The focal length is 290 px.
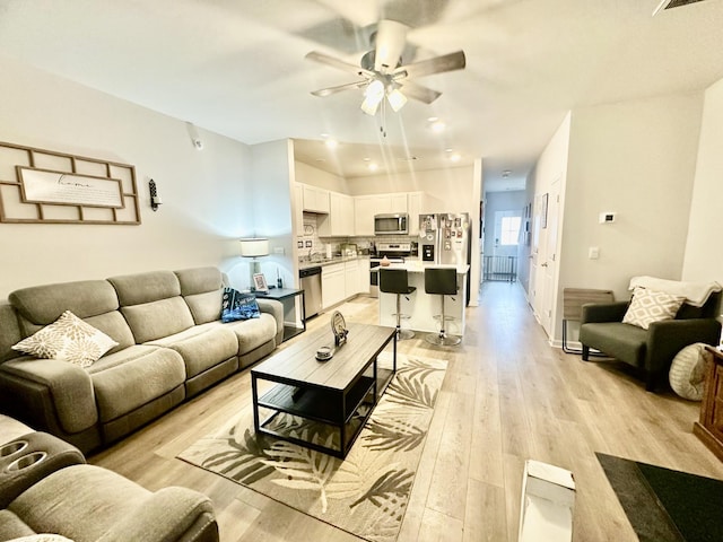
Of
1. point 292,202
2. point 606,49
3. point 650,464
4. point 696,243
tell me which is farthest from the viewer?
point 292,202

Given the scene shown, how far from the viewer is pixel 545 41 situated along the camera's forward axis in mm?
2025

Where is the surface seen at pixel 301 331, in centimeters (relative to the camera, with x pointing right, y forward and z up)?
(-87, 419, -87)

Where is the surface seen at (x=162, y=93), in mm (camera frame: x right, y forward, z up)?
(-1879, 2734, 1677)

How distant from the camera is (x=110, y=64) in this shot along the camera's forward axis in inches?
89.7

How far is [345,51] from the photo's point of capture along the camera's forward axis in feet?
7.23

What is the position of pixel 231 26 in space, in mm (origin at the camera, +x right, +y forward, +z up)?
(-852, 1895, 1597)

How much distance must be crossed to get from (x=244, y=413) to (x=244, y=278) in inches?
94.5

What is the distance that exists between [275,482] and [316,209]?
4301 mm

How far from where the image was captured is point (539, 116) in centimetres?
340

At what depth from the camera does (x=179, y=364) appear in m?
2.34

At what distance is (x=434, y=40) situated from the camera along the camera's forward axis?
2.03 m

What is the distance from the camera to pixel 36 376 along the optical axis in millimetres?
1718

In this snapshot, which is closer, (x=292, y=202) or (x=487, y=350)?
(x=487, y=350)

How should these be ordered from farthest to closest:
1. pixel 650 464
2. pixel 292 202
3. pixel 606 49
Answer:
pixel 292 202 > pixel 606 49 > pixel 650 464

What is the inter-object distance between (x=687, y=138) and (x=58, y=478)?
5.28m

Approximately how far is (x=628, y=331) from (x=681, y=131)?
6.86ft

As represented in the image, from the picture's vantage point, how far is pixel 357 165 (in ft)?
18.9

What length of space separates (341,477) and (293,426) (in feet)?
2.01

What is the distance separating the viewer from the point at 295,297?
429 cm

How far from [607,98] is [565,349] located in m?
2.73

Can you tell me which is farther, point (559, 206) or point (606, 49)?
point (559, 206)

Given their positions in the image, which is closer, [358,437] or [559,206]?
[358,437]
